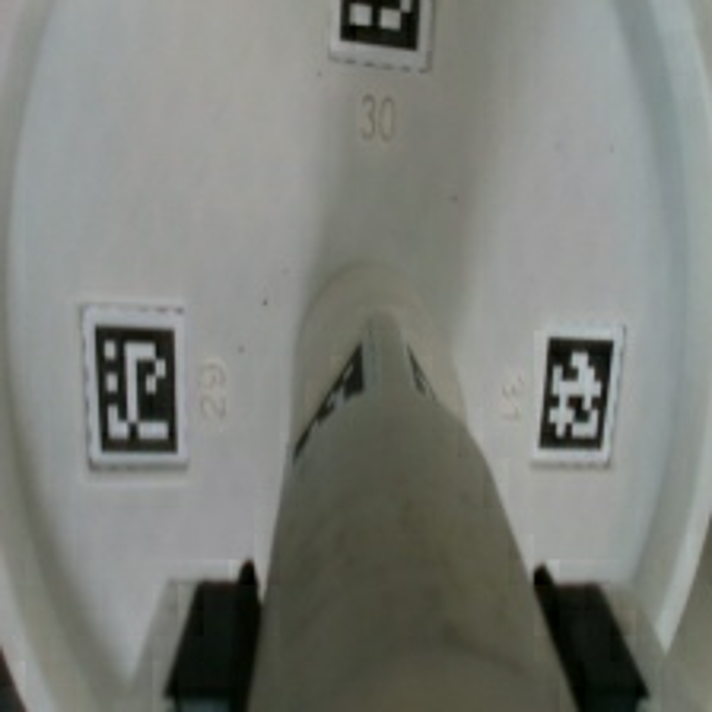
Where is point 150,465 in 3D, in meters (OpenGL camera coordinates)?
(-0.059, -0.018, -0.141)

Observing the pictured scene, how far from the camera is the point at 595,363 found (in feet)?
0.494

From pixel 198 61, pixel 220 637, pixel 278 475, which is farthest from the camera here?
pixel 278 475

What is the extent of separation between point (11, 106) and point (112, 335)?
38 mm

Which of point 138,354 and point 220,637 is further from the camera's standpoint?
point 138,354

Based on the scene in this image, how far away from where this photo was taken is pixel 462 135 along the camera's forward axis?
0.442ft

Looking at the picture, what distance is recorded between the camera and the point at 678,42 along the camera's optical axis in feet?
0.432

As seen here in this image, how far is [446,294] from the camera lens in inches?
5.59

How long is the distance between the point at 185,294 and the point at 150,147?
0.022 metres

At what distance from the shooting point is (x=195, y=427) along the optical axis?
14.0 cm

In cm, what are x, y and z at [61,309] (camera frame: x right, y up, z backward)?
(-7.8, 0.6, -13.1)

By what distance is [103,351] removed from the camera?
5.27 inches

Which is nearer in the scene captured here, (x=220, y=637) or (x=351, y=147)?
(x=220, y=637)

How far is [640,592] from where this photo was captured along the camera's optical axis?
6.35 inches

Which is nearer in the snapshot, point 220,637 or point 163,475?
point 220,637

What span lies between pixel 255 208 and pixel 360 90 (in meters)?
0.032

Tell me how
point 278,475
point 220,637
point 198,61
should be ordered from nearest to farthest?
point 220,637, point 198,61, point 278,475

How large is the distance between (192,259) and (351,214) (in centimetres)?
4.3

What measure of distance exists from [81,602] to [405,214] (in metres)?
0.111

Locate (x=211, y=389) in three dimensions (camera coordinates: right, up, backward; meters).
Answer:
(-0.041, -0.006, -0.139)

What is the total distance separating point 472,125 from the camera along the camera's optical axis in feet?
0.442

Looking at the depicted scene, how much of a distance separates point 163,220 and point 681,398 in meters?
0.152

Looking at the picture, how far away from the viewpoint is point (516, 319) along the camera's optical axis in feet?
0.477
